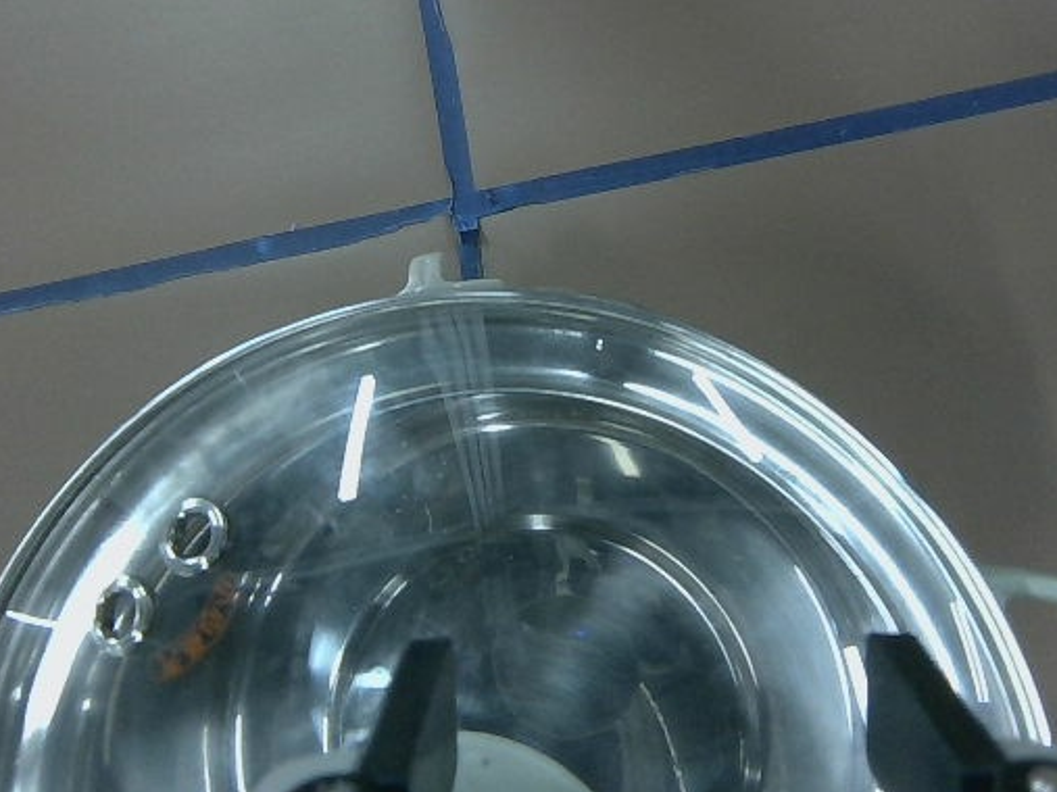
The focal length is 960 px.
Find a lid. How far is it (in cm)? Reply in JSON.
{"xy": [651, 540], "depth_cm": 28.5}
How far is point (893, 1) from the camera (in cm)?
35.6
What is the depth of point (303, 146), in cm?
36.8
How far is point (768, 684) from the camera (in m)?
0.284
